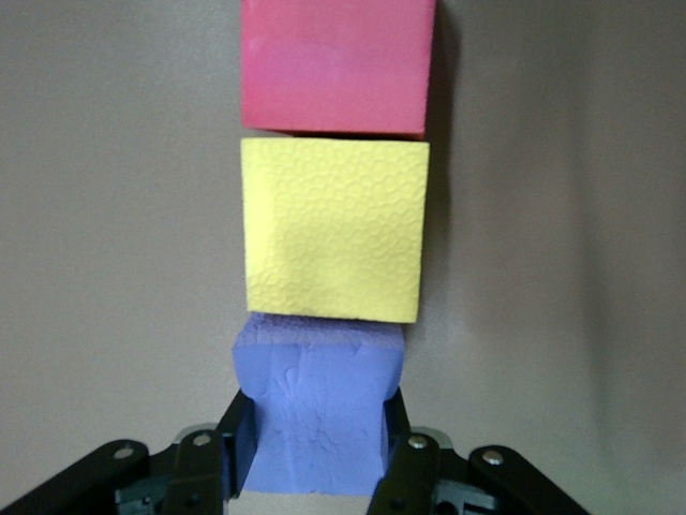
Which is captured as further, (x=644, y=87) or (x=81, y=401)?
(x=81, y=401)

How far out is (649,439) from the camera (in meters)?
0.222

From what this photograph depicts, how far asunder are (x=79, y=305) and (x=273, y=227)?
0.459 feet

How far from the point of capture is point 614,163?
187mm

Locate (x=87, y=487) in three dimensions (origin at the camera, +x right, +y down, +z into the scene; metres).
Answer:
(-0.059, 0.051, 0.094)

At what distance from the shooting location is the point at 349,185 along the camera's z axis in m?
0.131

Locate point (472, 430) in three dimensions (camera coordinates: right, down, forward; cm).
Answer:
(6.8, 9.2, 22.5)

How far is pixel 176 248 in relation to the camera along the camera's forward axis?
0.667 ft

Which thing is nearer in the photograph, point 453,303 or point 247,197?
point 247,197

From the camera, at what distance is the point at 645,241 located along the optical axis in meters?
0.195

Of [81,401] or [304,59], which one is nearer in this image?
[304,59]

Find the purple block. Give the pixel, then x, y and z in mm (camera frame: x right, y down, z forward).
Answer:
[317,397], at (-10, 45, 138)

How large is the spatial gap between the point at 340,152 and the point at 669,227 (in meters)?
0.167

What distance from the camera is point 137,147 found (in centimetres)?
19.1

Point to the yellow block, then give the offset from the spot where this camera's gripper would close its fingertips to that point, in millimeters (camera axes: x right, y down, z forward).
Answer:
(336, 231), offset (7, -72, -29)

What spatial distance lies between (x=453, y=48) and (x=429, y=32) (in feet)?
0.209

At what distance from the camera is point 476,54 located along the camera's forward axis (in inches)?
6.98

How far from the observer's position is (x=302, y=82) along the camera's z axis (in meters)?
0.129

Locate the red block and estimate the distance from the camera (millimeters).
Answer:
(336,65), 126 millimeters

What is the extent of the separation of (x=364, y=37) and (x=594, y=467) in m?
0.247
